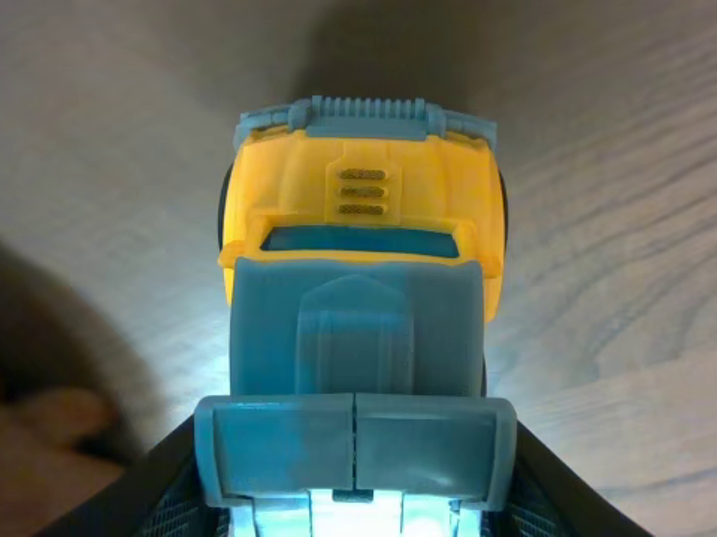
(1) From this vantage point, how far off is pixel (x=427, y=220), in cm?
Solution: 8.6
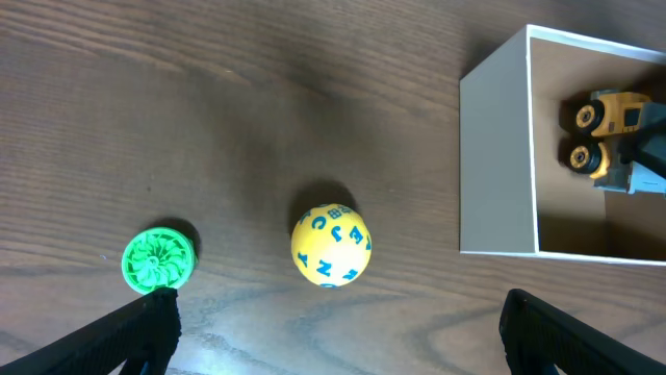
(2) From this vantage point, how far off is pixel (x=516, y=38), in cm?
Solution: 28.4
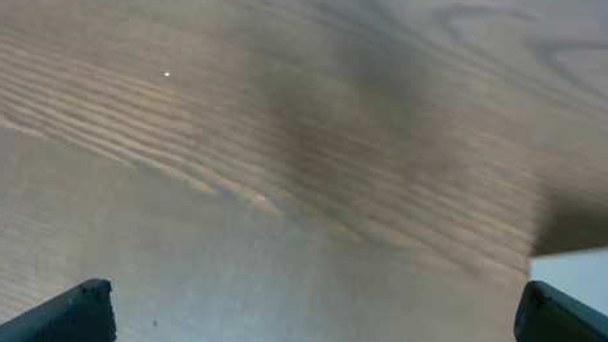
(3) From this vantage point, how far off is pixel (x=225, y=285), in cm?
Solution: 35.1
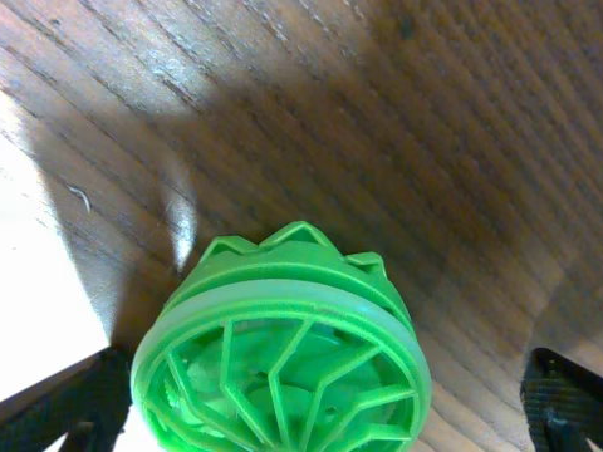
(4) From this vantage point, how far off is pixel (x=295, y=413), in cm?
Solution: 6.6
